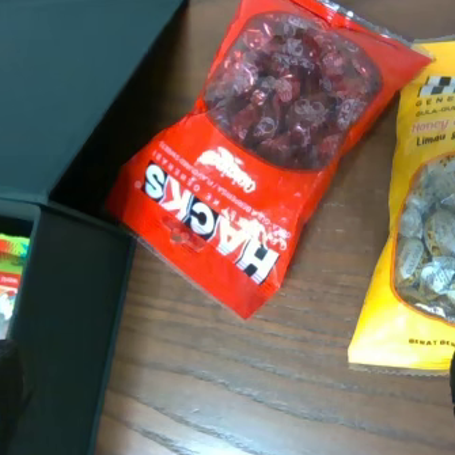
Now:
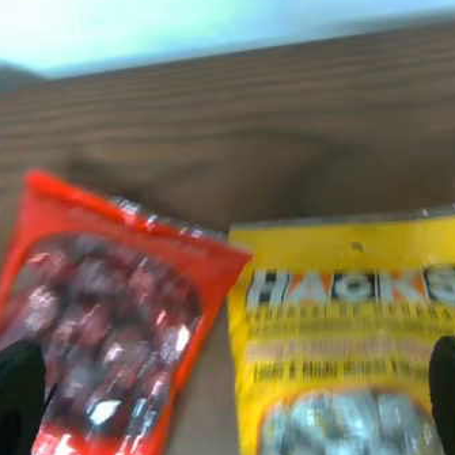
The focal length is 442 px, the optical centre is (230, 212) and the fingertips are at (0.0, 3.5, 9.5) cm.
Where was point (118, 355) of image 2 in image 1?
[303, 113]
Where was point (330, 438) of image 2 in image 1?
out of view
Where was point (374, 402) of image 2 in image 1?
out of view
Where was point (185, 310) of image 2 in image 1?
[365, 89]
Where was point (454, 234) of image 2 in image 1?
out of view
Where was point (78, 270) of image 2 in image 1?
[281, 47]
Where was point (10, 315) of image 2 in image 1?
[223, 70]
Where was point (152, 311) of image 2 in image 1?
[338, 85]
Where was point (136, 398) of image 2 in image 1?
[313, 146]
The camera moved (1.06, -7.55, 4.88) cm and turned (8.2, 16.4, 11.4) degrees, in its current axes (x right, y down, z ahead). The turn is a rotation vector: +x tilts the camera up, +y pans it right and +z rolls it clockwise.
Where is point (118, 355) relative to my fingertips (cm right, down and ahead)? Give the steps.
In image 1: (303, 113)
Lens distortion: small
Without the rotation = (303, 113) rotated by (-8.2, -16.4, -11.4) degrees = (162, 178)
Parallax in y = 178 - 355 = -177 px
Pixels from centre = 178 - 212 = -34 px
Depth = (focal length × move down - pixels from centre × move ahead) / parallax = (442 × (-7.55) - (-34) × 4.88) / (-177) = (-3337.1 - (-165.92)) / (-177) = -3171.18 / (-177) = 17.9 cm
Right of the camera = (x - centre x) × depth / focal length = (118 - 230) × 17.9 / 442 = -4.5 cm
Down from the camera = (y - centre y) × depth / focal length = (355 - 212) × 17.9 / 442 = 5.8 cm
Offset = (right, down, depth) - fingertips = (-4.5, 5.8, 17.9) - (0.0, 3.5, 9.5) = (-4.5, 2.3, 8.4) cm
Would closing now pinch that exact spot? no
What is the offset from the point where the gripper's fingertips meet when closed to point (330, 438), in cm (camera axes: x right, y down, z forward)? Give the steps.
In image 1: out of view, so can't triangulate
Depth by eye ≈ 16.0 cm
Right of the camera = (x - centre x) × depth / focal length = (330 - 230) × 16.0 / 442 = 3.6 cm
Down from the camera = (y - centre y) × depth / focal length = (438 - 212) × 16.0 / 442 = 8.2 cm
Offset = (right, down, depth) - fingertips = (3.6, 8.2, 16.0) - (0.0, 3.5, 9.5) = (3.6, 4.7, 6.5) cm
Would closing now pinch that exact spot? no
